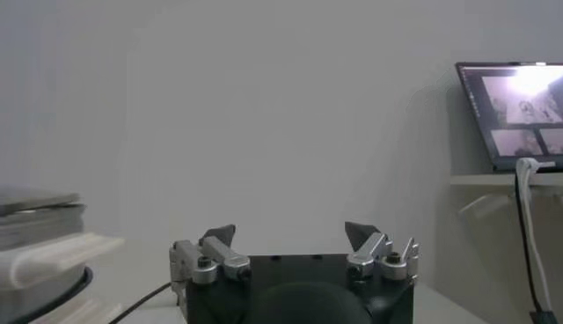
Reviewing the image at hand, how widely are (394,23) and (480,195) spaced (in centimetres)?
41.2

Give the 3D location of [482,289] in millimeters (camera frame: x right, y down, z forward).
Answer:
(450, 275, 648)

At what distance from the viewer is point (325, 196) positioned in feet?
2.021

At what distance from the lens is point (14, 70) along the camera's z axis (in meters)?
0.523

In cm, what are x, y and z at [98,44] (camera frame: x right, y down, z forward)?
(-35.1, -23.2, 54.4)

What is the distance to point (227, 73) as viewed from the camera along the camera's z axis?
0.585 metres

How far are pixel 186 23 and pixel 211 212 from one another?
379mm

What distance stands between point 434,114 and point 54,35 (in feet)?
2.577

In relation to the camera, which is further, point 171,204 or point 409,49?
point 409,49

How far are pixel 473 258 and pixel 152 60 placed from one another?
0.803 metres

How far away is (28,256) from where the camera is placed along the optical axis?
191 mm

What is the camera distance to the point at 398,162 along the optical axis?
2.097 ft

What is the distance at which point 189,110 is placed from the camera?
0.575 metres

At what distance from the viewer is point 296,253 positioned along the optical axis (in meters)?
0.606

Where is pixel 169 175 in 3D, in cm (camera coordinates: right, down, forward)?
(-22.5, 1.7, 57.2)

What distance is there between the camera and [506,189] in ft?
1.676

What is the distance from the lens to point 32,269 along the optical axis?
0.189 meters

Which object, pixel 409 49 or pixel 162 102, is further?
pixel 409 49

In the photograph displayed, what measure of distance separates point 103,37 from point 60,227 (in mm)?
450

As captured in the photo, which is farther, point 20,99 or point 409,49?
point 409,49

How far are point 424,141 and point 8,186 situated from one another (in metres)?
0.840
